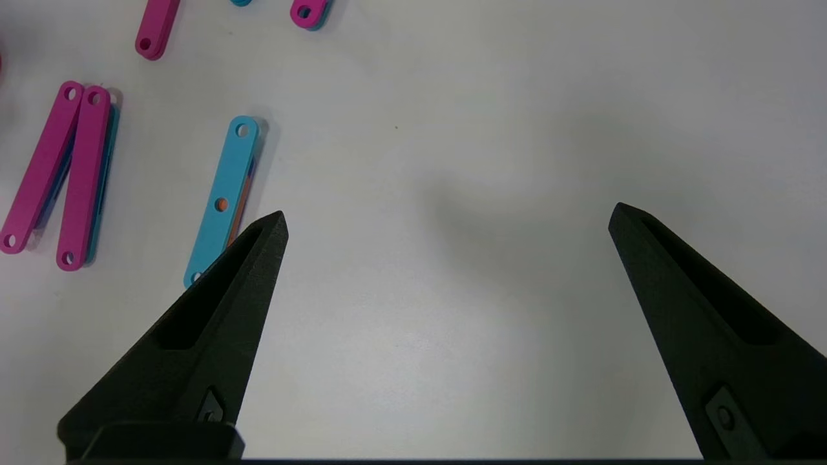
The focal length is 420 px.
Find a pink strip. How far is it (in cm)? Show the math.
Location: (44, 165)
Endpoints: (7, 253), (79, 83)
Size in pixels = sqrt((79 - 7)^2 + (253 - 83)^2) = 185 px
Actual size: about 12.9 cm
Distance from the camera = focal length * actual size / size in pixels = 420 * 12.9 / 185 = 29.3 cm
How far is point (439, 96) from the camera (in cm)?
26.5
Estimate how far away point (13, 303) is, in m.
0.301
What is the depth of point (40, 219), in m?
0.301
